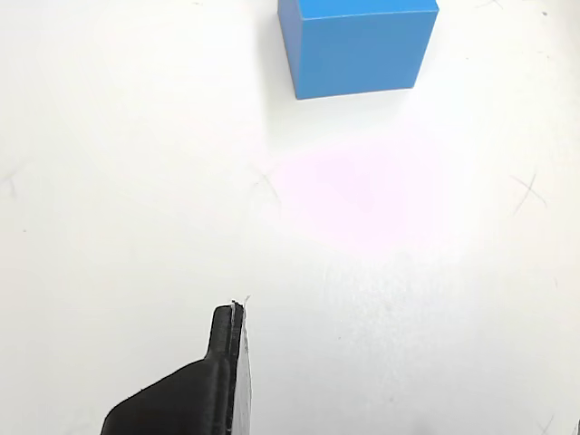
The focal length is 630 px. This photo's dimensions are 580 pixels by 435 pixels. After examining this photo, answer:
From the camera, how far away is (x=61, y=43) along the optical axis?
27.2 centimetres

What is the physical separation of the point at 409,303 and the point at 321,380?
4.5 centimetres

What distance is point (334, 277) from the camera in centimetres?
23.7

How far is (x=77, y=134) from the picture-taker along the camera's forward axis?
0.253 m

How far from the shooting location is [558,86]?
0.282 meters

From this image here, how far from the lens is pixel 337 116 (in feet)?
0.868

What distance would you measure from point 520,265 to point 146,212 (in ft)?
0.503

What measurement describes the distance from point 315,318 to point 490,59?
15.3cm

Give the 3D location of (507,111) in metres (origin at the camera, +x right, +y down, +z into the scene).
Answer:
(0.093, -0.050, 0.273)

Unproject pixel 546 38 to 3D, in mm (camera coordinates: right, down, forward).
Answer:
(126, -96, 294)

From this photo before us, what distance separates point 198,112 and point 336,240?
0.081 metres

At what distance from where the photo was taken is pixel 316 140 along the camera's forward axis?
25.9 centimetres

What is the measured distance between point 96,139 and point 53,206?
35 millimetres

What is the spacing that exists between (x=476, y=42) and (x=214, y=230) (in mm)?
158

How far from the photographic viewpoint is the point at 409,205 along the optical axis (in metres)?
0.251

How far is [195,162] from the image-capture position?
9.90 inches

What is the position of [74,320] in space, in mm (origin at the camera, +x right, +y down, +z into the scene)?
(-89, 39, 223)

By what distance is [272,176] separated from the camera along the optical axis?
0.252 meters
